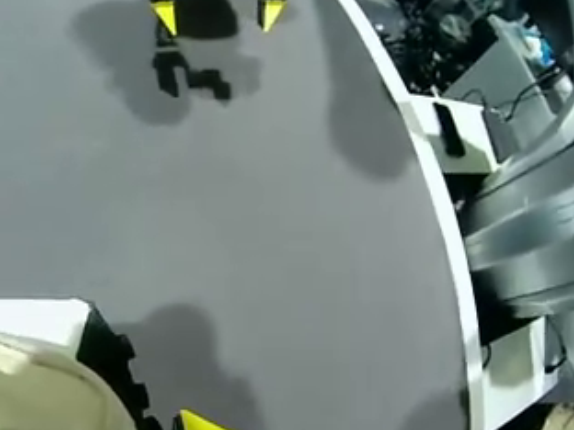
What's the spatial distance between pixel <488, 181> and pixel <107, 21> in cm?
84.2
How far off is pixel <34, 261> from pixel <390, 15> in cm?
228.0
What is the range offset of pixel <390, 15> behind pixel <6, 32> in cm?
162.8
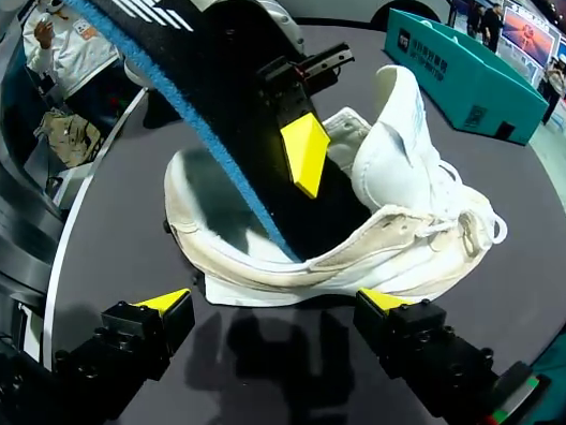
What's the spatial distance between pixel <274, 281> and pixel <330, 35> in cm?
73.6
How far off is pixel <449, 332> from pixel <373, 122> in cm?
30.1
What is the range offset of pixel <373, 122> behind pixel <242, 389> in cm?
15.3
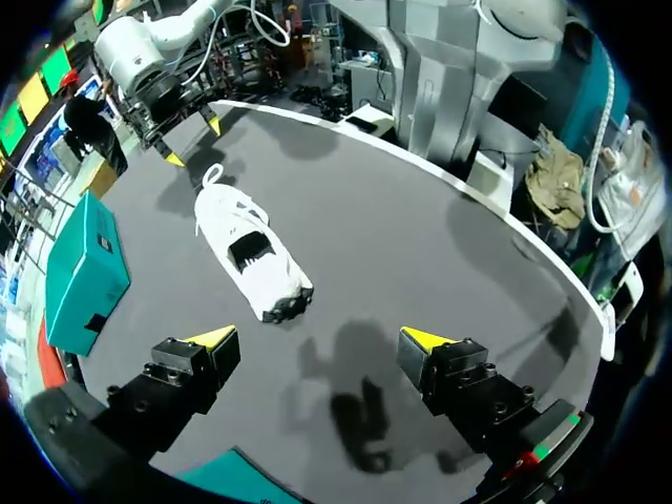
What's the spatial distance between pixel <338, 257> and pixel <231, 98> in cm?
290.3
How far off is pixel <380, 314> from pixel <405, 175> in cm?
28.8
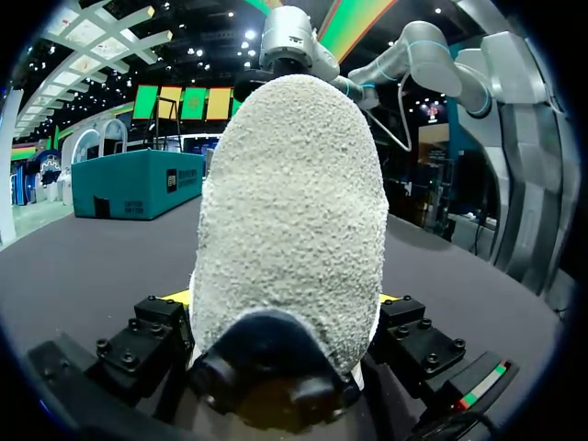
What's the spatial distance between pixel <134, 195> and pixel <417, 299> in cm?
47.3
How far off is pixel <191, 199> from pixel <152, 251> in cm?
37.5
